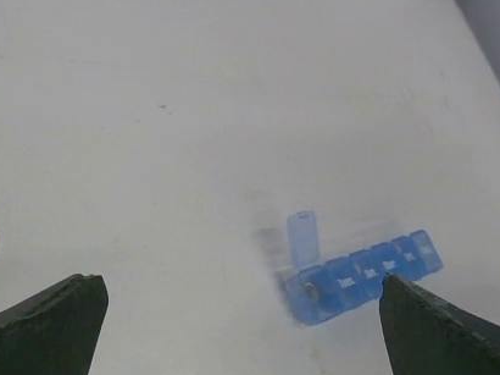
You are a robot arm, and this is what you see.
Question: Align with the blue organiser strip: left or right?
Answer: Right, no doubt.

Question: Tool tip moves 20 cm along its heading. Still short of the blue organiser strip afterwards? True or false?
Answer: False

